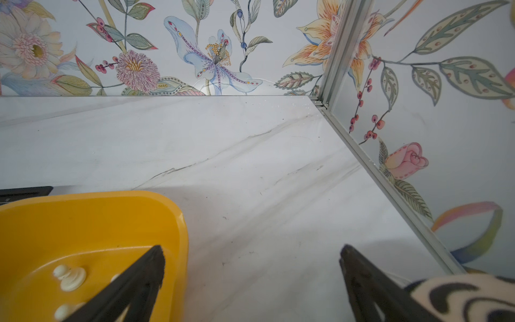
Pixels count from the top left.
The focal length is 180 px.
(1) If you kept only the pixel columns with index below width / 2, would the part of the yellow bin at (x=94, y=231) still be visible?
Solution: yes
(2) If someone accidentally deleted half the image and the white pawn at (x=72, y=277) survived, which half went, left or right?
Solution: right
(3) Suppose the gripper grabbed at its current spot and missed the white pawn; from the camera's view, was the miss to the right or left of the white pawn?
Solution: right
